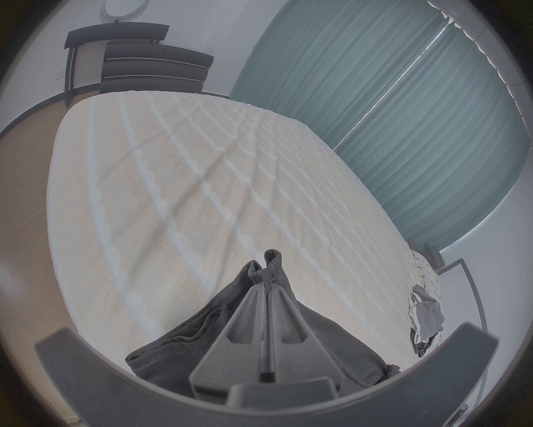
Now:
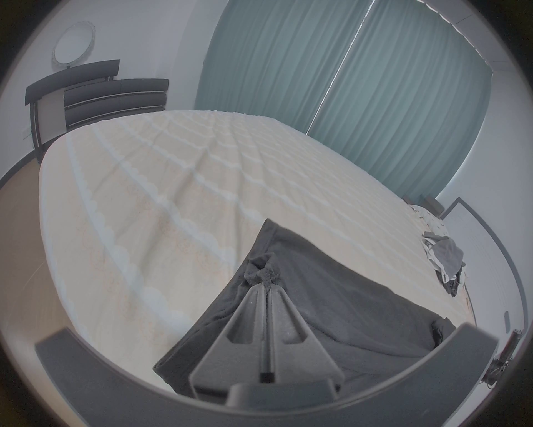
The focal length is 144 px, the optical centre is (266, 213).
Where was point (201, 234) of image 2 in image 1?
[190, 253]
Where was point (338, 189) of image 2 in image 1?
[344, 224]
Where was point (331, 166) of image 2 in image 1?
[347, 195]
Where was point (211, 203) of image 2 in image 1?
[208, 221]
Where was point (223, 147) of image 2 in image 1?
[241, 153]
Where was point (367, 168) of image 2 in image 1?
[383, 200]
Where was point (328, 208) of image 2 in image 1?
[325, 246]
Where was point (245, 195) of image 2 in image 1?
[245, 217]
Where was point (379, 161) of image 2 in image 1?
[397, 198]
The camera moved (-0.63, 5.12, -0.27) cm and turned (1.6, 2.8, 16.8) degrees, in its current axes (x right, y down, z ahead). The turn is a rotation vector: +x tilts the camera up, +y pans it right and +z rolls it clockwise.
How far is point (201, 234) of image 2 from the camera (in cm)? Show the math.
Same point in image 1: (190, 253)
Lens distortion: too large to triangulate
Estimated depth ≈ 14.7 cm
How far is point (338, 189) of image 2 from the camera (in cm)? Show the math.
Same point in image 1: (344, 224)
Lens distortion: too large to triangulate
Estimated depth ≈ 40.4 cm
